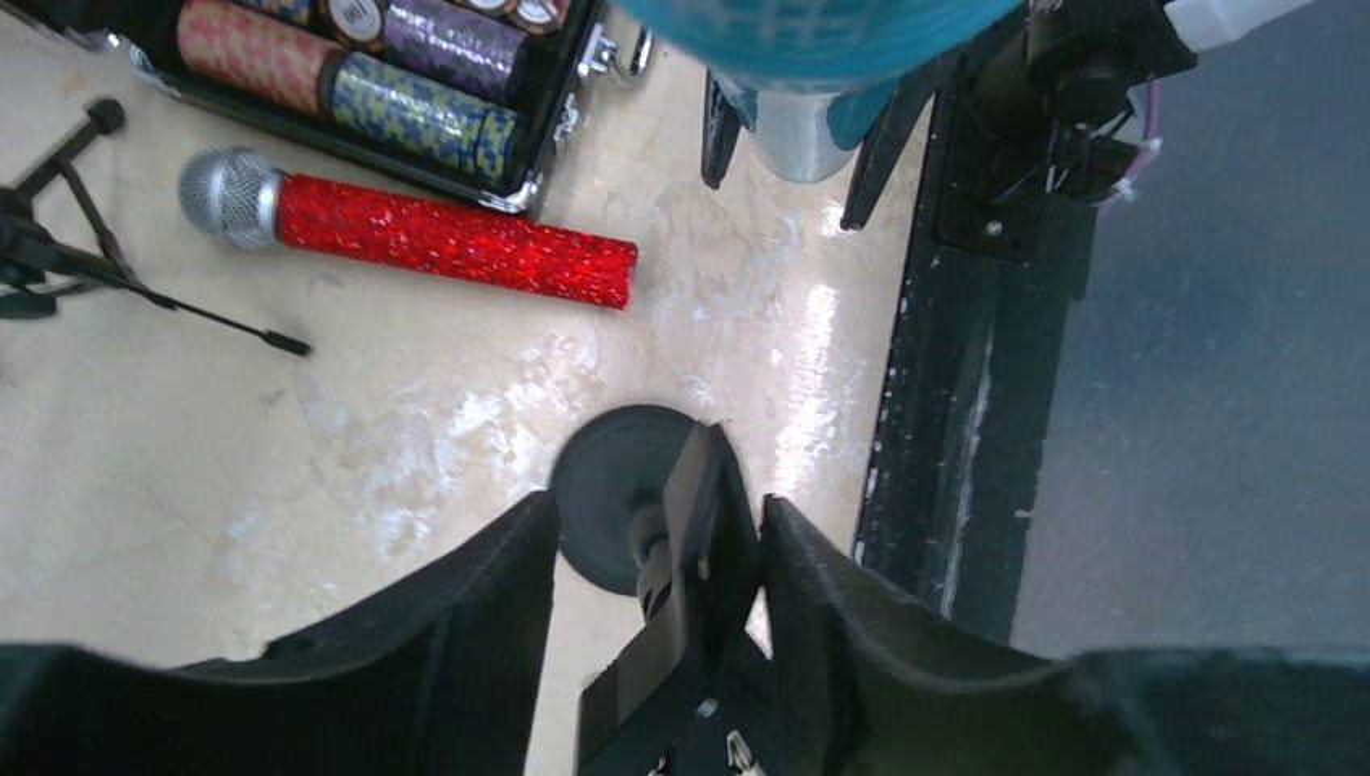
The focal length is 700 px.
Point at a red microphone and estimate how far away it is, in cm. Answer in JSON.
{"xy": [435, 235], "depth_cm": 36.2}
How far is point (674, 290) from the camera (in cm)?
41.8
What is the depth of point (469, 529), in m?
0.391
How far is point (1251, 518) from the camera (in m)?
0.467
